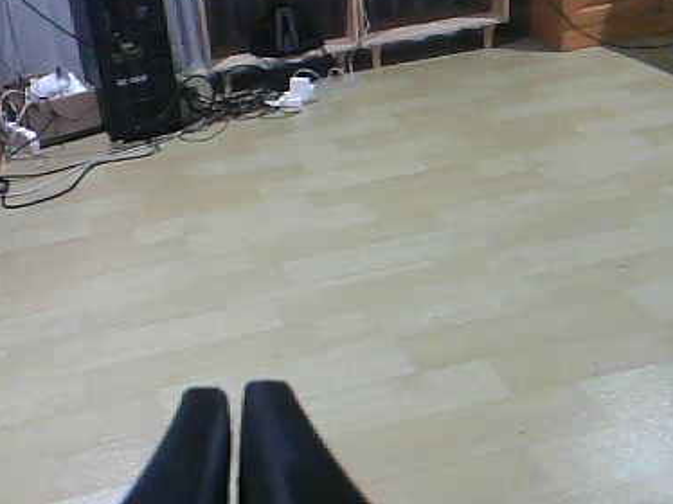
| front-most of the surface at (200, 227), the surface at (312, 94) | surface at (200, 227) |
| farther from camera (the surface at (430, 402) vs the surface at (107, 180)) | surface at (107, 180) |
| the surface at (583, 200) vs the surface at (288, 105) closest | surface at (583, 200) |
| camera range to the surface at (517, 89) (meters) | 3.1 |
